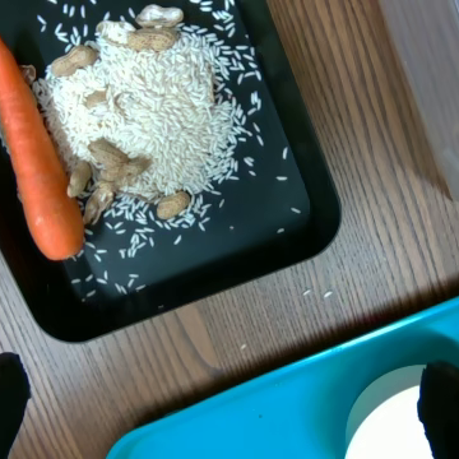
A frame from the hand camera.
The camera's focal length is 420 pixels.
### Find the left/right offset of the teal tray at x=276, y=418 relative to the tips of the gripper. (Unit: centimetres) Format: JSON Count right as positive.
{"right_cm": 3.6}

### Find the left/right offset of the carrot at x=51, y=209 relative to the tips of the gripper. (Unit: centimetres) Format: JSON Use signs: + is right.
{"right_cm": -10.0}

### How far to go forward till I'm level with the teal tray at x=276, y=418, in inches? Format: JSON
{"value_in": 5.0}

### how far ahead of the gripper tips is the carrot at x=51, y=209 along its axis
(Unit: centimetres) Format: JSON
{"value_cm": 15.0}

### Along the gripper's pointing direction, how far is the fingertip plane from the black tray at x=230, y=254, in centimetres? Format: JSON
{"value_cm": 16.3}

